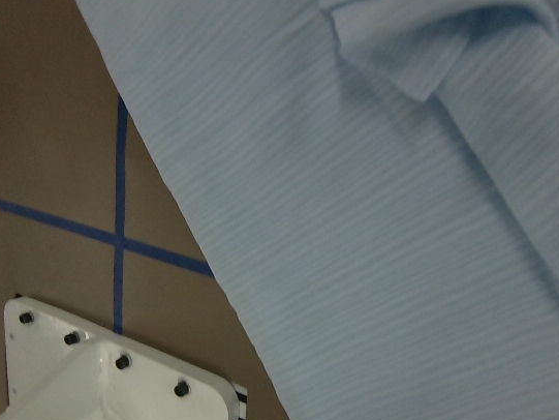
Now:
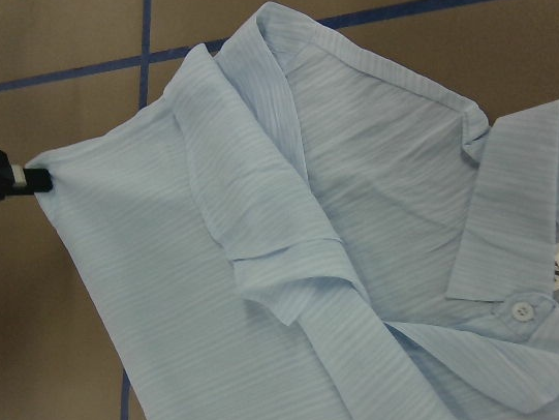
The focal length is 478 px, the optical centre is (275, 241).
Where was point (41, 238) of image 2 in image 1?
out of view
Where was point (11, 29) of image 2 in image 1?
out of view
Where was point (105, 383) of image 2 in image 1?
[97, 136]
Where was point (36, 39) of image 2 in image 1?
out of view
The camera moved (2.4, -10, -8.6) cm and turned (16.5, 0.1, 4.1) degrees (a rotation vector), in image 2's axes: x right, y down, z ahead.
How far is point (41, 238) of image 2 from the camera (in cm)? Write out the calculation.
Same point in image 1: out of view, so can't triangulate
Estimated depth ≈ 51.1 cm
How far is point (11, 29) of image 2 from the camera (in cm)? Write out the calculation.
Same point in image 1: out of view, so can't triangulate
Estimated depth ≈ 55.0 cm
